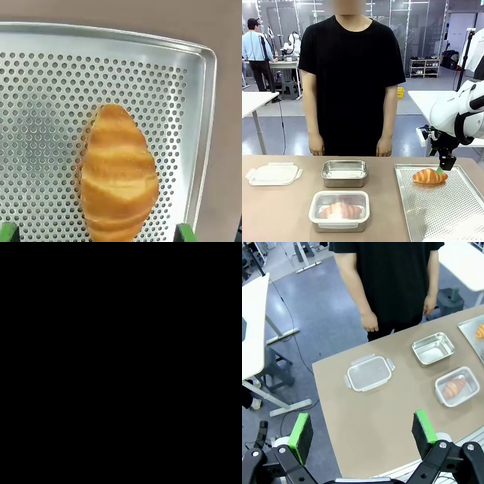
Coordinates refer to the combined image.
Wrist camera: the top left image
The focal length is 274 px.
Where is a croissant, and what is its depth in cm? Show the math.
Pixel: (118, 181)
Opposite edges: (79, 182), (158, 182)
Apparent size = 158 − 79 = 79 px
Actual size ≈ 6.5 cm
Depth = focal length × actual size / apparent size = 274 × 6.5 / 79 = 22.5 cm
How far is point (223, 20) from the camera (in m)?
0.25
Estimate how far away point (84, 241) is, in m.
0.27
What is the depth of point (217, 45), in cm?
25.3
